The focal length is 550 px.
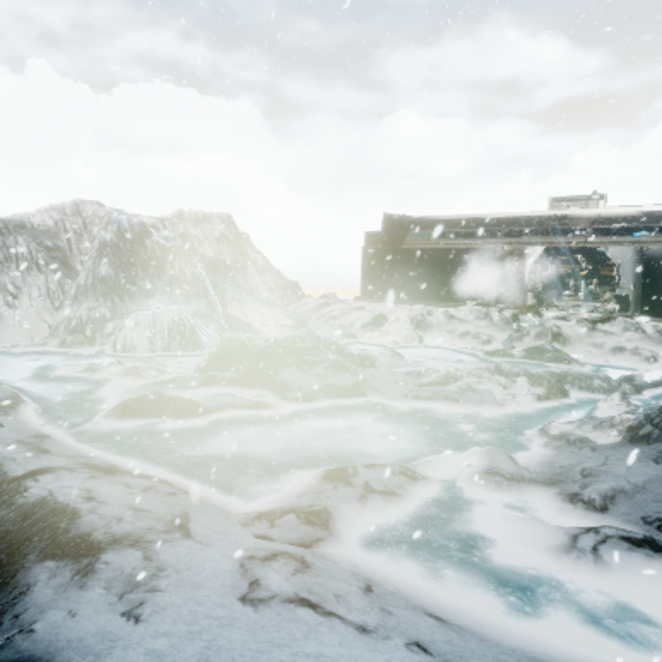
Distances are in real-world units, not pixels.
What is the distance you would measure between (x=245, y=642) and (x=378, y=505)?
345 centimetres

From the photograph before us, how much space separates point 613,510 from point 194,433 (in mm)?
6784

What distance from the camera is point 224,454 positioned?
383 inches

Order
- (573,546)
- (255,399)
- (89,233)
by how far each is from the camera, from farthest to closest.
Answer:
(89,233) > (255,399) > (573,546)

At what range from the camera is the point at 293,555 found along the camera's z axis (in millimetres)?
5871

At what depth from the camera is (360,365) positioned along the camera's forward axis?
1624cm

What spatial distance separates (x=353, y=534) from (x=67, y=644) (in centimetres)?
352

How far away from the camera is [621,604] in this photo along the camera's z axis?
6134 mm

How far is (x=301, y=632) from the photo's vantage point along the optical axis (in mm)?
4552

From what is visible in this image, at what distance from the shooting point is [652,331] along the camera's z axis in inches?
780

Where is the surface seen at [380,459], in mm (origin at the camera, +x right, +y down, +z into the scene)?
(792, 2192, 10006)

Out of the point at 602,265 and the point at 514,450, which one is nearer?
the point at 514,450

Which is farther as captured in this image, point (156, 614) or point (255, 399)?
point (255, 399)

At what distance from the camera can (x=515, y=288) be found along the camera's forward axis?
83.2 ft

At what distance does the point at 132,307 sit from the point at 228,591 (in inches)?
693

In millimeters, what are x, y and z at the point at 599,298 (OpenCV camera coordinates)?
(14246, -1924, 31495)

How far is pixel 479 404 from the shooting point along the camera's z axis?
12788 mm

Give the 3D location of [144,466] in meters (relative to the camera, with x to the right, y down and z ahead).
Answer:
(-2.96, 2.10, 8.55)

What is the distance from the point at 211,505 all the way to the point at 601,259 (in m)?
29.5

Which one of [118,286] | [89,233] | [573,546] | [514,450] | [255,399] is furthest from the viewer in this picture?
[89,233]

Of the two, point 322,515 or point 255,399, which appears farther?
point 255,399

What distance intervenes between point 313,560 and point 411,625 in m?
1.30

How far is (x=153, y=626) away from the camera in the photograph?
4.39 metres
